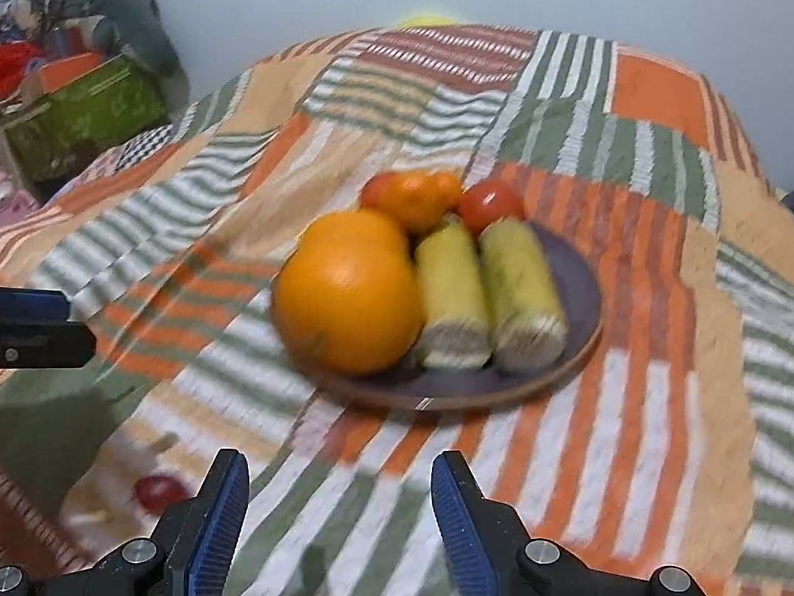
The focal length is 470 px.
Length of the straight line joining the plate @ 410,386 and the small orange @ 348,312 in mm?
Answer: 50
Before I do anything, I need to know how wide the small orange @ 348,312 is. Report lengths in mm.
Answer: 67
how far away is the small orange @ 348,312 from the camera in this shot
Report lengths in mm.
Answer: 188
